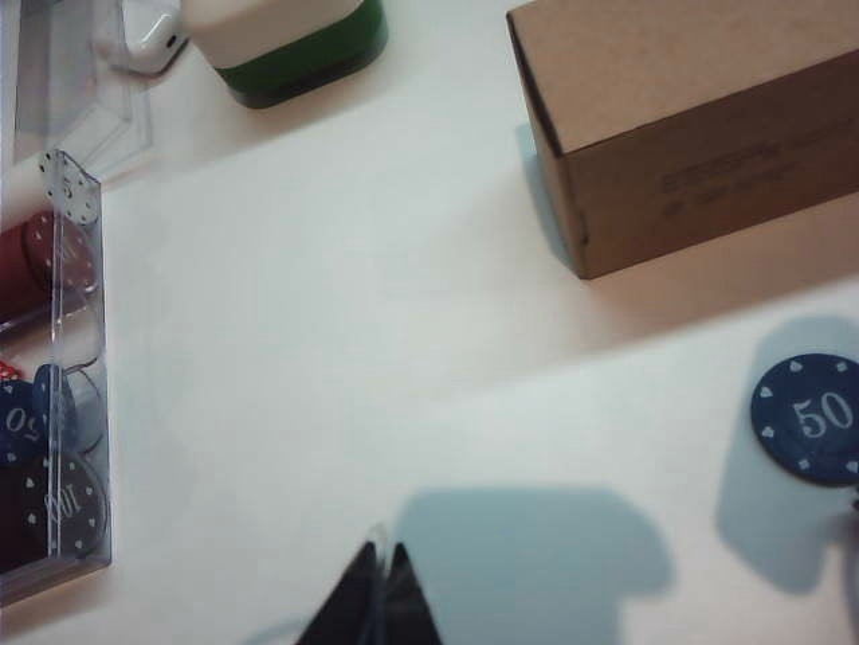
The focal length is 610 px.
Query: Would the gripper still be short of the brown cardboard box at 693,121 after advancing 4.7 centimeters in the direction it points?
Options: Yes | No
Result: Yes
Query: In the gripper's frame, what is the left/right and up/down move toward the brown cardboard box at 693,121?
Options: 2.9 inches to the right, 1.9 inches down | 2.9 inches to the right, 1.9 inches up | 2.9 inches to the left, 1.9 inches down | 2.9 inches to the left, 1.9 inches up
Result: 2.9 inches to the right, 1.9 inches up
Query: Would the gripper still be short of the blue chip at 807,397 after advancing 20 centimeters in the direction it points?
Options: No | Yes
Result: No
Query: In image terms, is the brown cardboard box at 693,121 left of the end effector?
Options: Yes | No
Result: No
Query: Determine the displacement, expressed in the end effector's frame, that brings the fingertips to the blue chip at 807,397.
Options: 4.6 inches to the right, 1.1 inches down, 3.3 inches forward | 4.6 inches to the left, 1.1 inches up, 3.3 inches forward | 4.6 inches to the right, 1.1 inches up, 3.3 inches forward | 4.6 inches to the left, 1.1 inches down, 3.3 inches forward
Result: 4.6 inches to the right, 1.1 inches down, 3.3 inches forward
